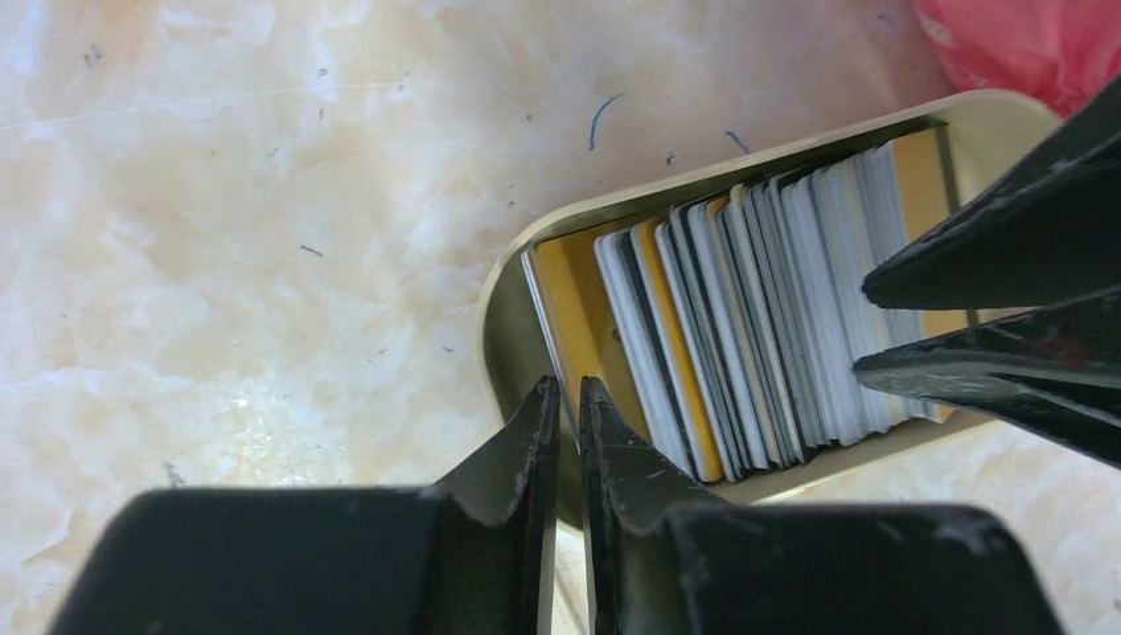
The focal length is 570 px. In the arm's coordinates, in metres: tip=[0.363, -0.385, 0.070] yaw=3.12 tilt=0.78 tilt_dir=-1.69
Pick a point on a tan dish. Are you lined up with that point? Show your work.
Tan dish: pixel (998, 122)
Where the gripper would land if lowered vertically: (570, 391)
Gap right in the picture ~ 0.130 m
Gap up in the picture ~ 0.076 m
Picture right, in the arm's axes = (cos(yaw), sin(yaw)) = (cos(3.12), sin(3.12)) = (-1.000, 0.022)
Picture up, in the arm's axes = (-sin(yaw), cos(yaw)) = (-0.022, -1.000)
Move = gap right * picture right + gap up * picture up = 0.130 * (-1.000, 0.022) + 0.076 * (-0.022, -1.000) = (-0.132, -0.073) m
Target = tip + move = (0.363, -0.385) + (-0.132, -0.073) = (0.231, -0.458) m
Distance to move = sqrt((-0.132)**2 + (-0.073)**2) = 0.151 m
Lined up (within 0.02 m)? 0.151 >= 0.02, so no
